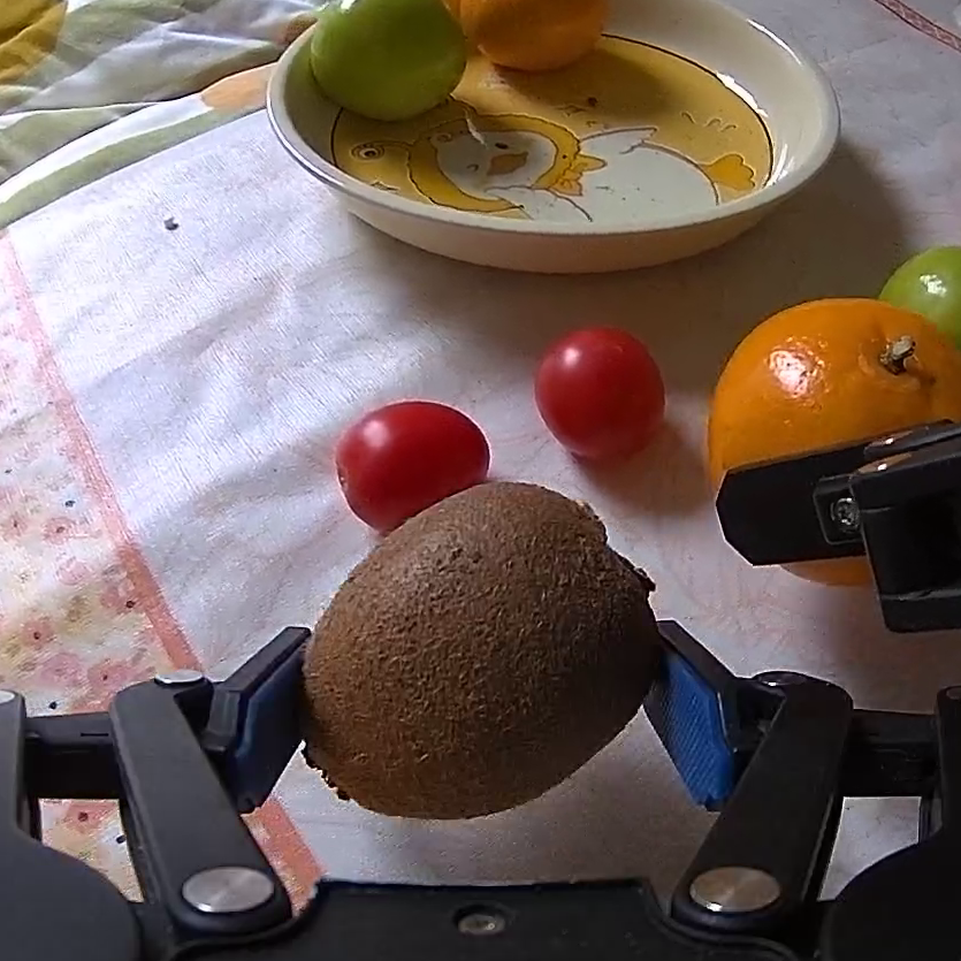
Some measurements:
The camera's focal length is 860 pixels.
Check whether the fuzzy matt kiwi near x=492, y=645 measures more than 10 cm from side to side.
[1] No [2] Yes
[1]
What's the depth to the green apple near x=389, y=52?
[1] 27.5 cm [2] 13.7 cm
[1]
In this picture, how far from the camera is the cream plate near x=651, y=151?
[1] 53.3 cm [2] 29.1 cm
[2]
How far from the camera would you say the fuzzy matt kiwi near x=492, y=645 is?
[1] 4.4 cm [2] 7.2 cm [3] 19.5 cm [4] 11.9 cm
[4]
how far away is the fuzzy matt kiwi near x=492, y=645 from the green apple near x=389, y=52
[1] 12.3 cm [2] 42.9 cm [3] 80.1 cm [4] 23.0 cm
[4]
